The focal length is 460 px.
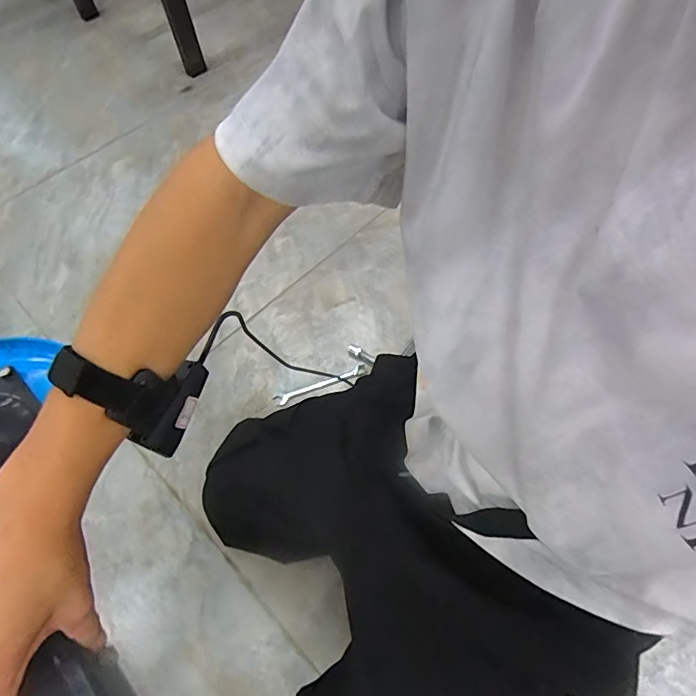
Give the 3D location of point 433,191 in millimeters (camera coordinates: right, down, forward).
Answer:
(50, -91, 267)

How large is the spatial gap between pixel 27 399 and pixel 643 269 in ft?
2.073

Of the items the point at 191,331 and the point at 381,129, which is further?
the point at 191,331

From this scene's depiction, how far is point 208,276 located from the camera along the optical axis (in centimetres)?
28.1

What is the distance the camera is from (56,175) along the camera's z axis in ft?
4.106

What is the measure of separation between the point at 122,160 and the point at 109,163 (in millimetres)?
36

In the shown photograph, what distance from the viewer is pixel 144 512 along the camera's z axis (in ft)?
2.436

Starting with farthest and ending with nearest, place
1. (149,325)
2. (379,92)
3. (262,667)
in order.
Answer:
(262,667), (149,325), (379,92)

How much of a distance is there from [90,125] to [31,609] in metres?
1.478

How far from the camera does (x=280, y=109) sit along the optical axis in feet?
0.794

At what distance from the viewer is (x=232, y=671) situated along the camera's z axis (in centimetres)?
64.5

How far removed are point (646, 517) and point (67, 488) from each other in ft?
1.068

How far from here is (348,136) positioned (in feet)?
0.784

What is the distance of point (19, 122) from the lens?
141.9 cm

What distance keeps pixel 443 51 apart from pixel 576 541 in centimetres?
30.1

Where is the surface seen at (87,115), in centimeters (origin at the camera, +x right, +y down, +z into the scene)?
(-78.2, -69.8, 138.1)

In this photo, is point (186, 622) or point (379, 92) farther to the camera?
point (186, 622)

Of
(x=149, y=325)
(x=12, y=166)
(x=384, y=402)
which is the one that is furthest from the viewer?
(x=12, y=166)

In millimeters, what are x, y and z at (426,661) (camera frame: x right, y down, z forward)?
(65, 260, 381)

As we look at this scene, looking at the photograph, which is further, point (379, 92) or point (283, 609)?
point (283, 609)

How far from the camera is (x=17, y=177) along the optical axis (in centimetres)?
128.1

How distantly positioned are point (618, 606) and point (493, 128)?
37.3 centimetres

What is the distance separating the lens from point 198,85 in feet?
4.796
